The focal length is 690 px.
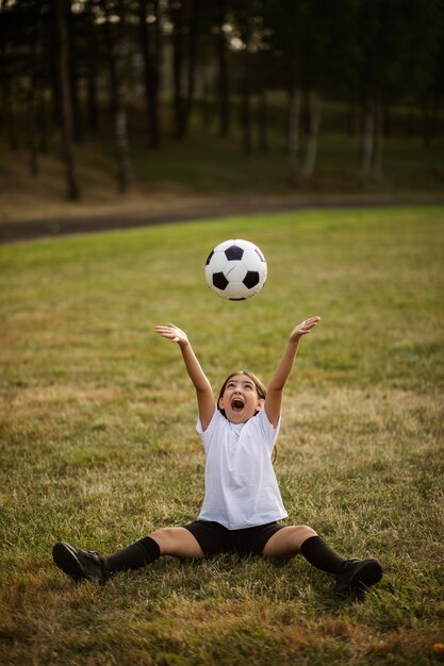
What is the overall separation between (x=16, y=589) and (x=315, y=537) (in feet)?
4.74

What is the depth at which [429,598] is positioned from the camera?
316cm

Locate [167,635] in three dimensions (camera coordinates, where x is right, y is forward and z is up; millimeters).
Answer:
(-224, 2854, -1249)

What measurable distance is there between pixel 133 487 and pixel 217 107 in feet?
189

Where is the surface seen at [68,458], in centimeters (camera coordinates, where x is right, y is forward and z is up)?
(-111, 499, -90)

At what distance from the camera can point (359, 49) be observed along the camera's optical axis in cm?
3694

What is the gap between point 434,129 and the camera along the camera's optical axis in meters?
59.3

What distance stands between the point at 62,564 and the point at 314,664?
1.29 m

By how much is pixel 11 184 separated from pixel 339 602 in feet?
96.9

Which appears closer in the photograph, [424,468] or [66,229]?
[424,468]

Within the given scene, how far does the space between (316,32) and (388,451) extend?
119ft

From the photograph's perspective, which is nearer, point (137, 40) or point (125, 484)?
point (125, 484)

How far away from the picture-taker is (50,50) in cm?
3519

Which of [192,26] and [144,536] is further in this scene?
[192,26]

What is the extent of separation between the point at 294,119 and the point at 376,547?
36.3 metres

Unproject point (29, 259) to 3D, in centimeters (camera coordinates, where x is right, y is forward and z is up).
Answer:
(-437, 1570, 168)

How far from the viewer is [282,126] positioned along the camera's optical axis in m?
57.8

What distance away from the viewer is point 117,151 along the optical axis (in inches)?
1321

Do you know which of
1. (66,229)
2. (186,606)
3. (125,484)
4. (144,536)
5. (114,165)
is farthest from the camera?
(114,165)

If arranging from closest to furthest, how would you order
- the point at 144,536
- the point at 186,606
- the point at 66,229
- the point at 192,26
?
1. the point at 186,606
2. the point at 144,536
3. the point at 66,229
4. the point at 192,26

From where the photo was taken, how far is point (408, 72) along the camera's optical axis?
131ft

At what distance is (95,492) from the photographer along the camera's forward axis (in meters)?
4.40

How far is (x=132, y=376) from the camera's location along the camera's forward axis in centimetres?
714
